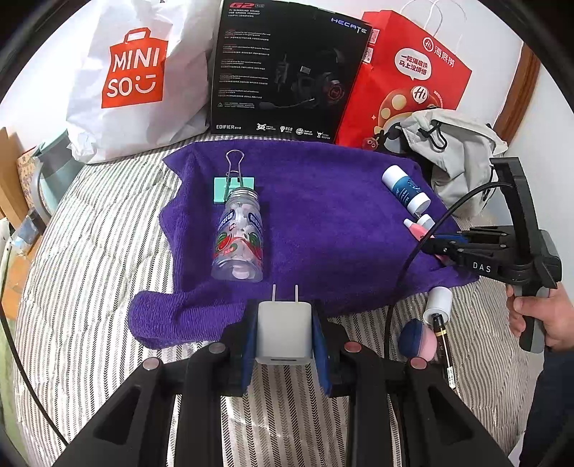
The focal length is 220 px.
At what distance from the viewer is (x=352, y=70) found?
0.24m

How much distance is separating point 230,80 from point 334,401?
0.39 m

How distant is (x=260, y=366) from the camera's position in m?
0.14

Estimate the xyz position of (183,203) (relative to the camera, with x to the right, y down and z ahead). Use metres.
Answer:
(-0.084, -0.038, 0.169)

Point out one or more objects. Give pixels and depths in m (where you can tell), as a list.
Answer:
- purple towel (323, 223): 0.228 m
- blue-pink sponge (418, 340): 0.151 m
- green binder clip (233, 184): 0.214 m
- white-capped black tube (438, 316): 0.159 m
- candy bottle (239, 239): 0.151 m
- white Miniso bag (133, 75)

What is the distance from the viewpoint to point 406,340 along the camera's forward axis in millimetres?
159

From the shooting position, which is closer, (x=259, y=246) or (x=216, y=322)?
(x=216, y=322)

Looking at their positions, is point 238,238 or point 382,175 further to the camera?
point 382,175

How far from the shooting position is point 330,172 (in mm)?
285

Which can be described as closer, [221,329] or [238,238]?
[221,329]

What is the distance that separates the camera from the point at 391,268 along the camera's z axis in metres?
0.21

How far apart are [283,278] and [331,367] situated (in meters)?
0.12

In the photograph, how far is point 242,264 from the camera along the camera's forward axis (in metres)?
0.15

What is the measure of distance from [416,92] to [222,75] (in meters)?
0.30

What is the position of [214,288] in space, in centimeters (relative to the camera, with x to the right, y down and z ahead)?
(-4.9, 2.8, 15.0)

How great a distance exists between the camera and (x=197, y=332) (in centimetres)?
11.6

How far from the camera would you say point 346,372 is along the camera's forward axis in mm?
67
